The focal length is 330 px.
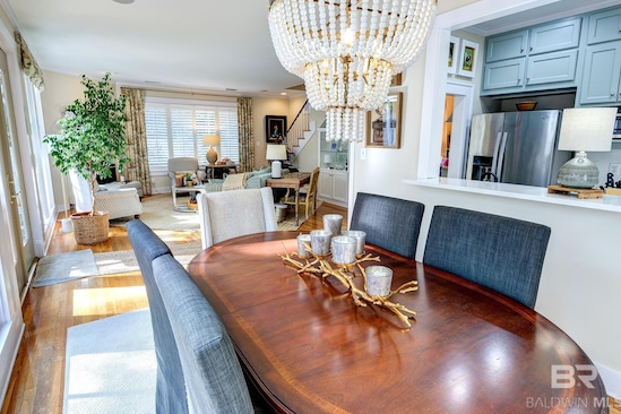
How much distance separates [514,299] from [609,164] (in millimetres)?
2766

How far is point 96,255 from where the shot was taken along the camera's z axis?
3.68 m

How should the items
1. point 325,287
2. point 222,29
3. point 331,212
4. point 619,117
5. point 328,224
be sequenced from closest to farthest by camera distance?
point 325,287 → point 328,224 → point 619,117 → point 222,29 → point 331,212

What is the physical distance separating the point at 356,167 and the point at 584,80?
2180 mm

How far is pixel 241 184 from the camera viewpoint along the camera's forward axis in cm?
503

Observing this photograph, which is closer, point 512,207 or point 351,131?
point 351,131

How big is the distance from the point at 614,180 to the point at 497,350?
315cm

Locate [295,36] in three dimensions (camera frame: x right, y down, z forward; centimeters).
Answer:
(-6, -70, 130)

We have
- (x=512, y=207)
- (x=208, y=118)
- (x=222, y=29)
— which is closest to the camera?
(x=512, y=207)

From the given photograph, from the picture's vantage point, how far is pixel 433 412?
0.77 m

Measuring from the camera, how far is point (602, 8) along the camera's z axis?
2891 mm

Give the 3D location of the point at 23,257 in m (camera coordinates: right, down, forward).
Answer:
(-2.58, 0.45, 2.83)

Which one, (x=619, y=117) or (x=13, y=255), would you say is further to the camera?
(x=619, y=117)

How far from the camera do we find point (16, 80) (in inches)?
128

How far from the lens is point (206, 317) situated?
26.4 inches

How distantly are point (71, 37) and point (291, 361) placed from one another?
15.8ft

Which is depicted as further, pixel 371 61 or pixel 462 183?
pixel 462 183

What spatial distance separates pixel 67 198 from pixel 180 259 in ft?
12.7

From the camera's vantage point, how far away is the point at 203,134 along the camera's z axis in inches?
326

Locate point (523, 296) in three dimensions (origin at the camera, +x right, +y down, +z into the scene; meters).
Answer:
(0.84, 0.35, 1.35)

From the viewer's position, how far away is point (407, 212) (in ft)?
6.18

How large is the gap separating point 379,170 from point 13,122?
367 cm

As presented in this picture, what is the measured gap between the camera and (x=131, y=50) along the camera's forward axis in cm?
433
